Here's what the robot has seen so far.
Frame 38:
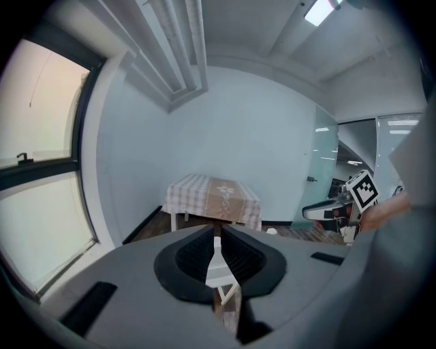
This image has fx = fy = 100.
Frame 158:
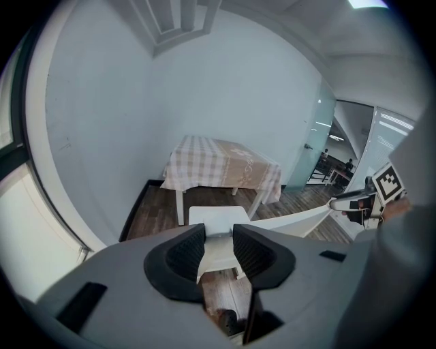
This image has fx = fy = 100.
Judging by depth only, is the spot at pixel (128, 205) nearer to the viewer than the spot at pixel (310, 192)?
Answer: yes
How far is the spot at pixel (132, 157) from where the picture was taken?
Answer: 78cm
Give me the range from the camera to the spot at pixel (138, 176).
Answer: 94cm
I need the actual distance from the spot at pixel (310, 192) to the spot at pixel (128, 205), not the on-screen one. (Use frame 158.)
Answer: 347cm
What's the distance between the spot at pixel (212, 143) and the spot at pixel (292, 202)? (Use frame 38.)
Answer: 168cm
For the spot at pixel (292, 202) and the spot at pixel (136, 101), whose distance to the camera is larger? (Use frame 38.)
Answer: the spot at pixel (292, 202)
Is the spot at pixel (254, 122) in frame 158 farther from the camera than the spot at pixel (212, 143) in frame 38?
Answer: no
